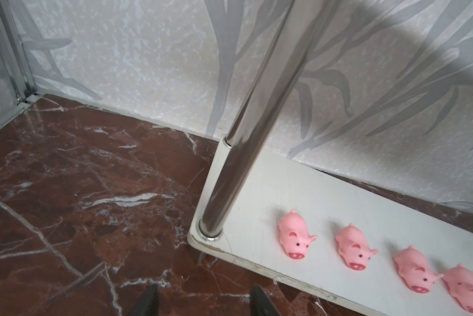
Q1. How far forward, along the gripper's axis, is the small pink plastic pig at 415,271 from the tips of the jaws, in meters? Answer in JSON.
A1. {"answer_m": 0.106}

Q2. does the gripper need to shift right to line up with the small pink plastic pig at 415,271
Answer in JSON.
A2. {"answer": true}

